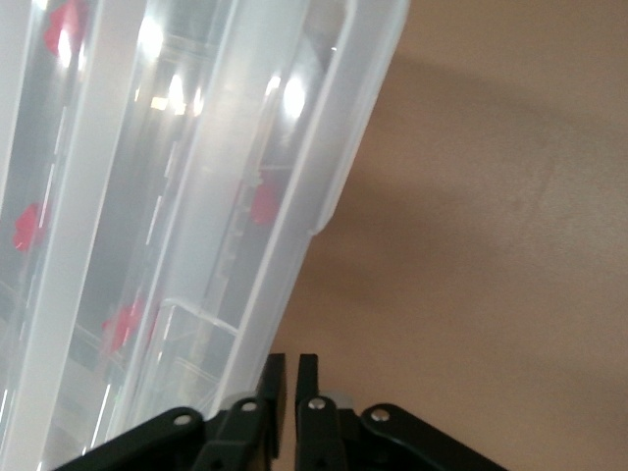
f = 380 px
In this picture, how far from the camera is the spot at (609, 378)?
0.260 meters.
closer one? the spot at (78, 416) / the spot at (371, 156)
The spot at (78, 416).
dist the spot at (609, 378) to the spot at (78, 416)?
0.349 meters.
